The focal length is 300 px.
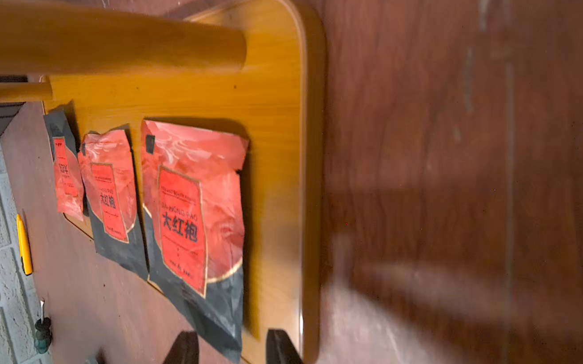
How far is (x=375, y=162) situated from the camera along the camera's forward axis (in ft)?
0.296

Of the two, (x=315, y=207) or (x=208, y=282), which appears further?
(x=208, y=282)

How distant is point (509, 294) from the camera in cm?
8.0

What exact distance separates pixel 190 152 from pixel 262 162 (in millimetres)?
35

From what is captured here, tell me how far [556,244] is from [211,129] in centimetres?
10.0

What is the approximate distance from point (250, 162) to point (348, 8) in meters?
0.052

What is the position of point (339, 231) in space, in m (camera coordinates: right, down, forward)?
(0.014, 0.015, 0.102)

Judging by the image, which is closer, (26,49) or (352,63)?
(26,49)

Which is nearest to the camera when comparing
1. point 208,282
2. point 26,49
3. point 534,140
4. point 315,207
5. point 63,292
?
point 26,49

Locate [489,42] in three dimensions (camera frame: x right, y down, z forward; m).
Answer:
(0.040, -0.027, 0.072)

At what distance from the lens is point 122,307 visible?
9.38 inches

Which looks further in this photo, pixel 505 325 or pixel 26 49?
pixel 505 325

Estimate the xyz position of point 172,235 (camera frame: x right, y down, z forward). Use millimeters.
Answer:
(-57, 24, 134)

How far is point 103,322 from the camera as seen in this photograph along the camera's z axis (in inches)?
11.18

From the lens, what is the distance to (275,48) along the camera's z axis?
0.090 m

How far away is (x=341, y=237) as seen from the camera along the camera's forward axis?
10.2 cm

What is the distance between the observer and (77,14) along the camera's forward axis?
58mm

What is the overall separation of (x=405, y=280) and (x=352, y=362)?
0.124ft

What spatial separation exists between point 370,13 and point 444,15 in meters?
0.017

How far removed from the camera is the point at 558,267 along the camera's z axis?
0.074 meters

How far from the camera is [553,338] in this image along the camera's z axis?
77 mm

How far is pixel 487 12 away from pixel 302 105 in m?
0.043

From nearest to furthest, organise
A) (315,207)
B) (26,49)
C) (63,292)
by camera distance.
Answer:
(26,49) → (315,207) → (63,292)
